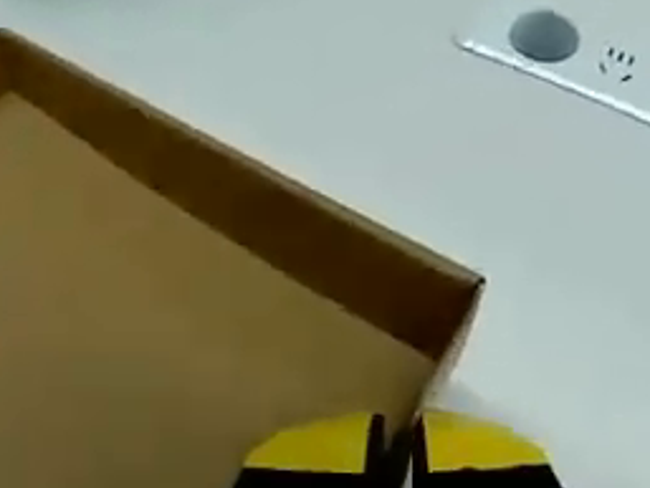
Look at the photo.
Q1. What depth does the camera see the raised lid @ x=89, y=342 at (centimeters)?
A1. 17.2

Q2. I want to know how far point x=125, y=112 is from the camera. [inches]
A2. 7.8

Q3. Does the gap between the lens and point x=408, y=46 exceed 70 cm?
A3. no

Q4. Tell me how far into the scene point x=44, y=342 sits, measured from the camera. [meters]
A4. 0.172

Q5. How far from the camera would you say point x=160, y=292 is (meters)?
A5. 0.184

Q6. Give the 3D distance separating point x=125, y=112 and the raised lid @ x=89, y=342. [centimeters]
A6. 9.0

